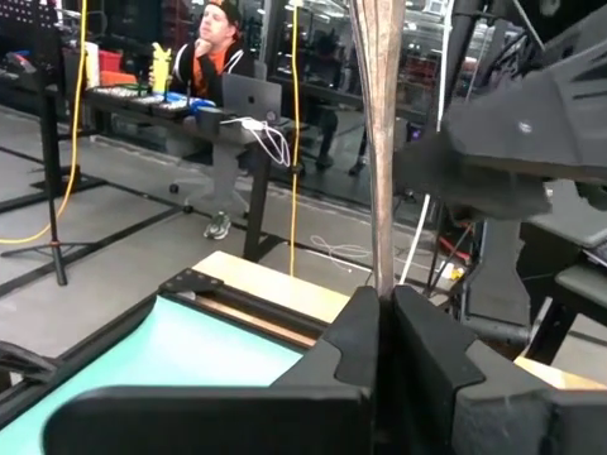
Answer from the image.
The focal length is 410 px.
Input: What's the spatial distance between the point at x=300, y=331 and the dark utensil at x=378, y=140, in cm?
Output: 45
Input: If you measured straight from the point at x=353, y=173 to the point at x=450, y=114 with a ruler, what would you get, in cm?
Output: 353
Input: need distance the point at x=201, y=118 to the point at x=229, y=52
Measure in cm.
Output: 75
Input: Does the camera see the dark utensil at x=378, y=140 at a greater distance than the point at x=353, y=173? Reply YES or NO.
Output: NO
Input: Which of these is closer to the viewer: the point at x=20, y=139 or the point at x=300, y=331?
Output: point at x=300, y=331
